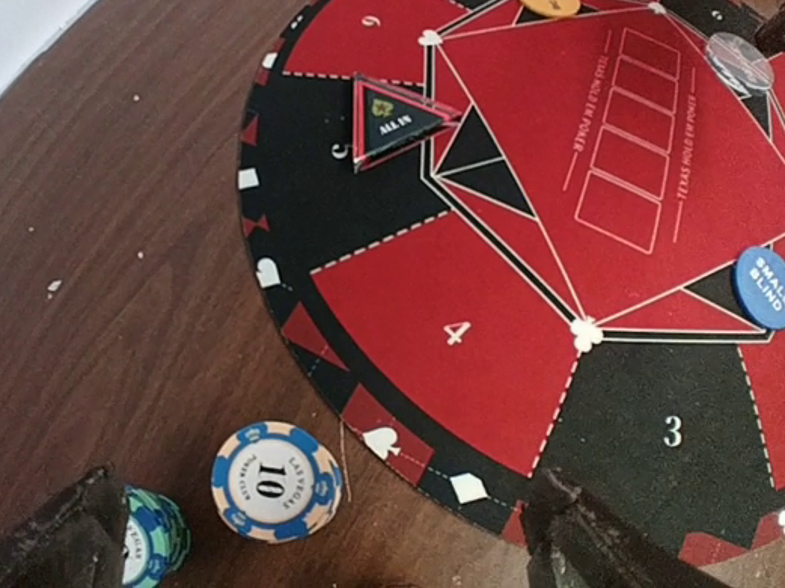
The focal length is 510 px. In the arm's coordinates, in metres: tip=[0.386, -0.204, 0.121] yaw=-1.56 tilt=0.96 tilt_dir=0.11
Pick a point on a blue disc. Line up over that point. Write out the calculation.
Blue disc: at (763, 270)
Going straight down, the gripper lands at: (362, 506)
Gap right in the image ≈ 0.225 m
Gap up in the image ≈ 0.091 m
Image right, in the arm's axes = (cos(yaw), sin(yaw)) = (cos(-1.56), sin(-1.56)) = (0.011, -1.000)
Image up, in the arm's axes = (-sin(yaw), cos(yaw)) = (1.000, 0.011)
Move = gap right × image right + gap up × image up = 0.225 × (0.011, -1.000) + 0.091 × (1.000, 0.011) = (0.093, -0.224) m
Target = tip + move = (0.386, -0.204) + (0.093, -0.224) = (0.479, -0.428) m
Length of the move = √(0.093² + (-0.224)²) = 0.243 m
Lined up before the move (within 0.02 m)? 0.243 ≥ 0.02, so no
